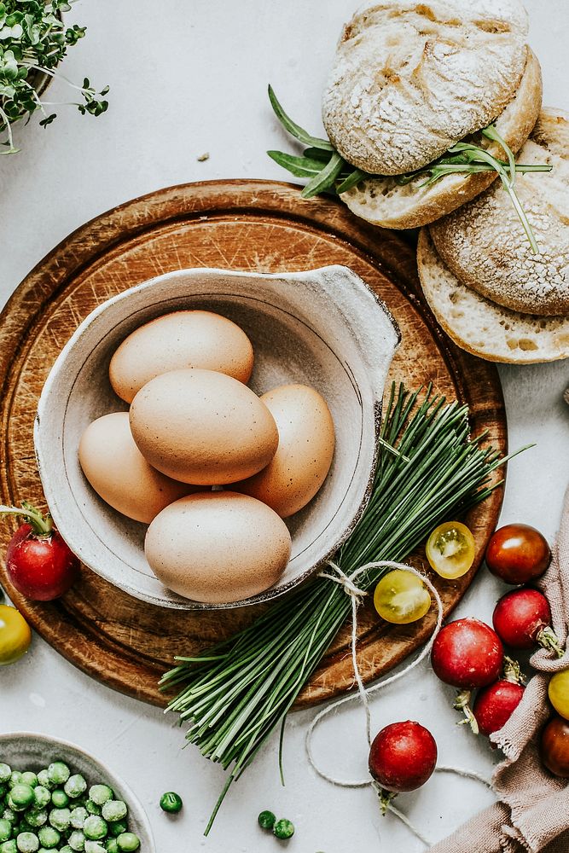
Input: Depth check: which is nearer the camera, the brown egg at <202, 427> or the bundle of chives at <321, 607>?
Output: the brown egg
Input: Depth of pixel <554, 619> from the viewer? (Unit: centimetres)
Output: 50.7 cm
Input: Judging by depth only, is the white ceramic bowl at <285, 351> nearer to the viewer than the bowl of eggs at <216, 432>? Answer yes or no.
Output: no
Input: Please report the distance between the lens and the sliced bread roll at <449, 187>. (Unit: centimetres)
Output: 47.1 cm
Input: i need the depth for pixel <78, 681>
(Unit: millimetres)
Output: 525 mm
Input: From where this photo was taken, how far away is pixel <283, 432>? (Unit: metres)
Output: 0.457 m
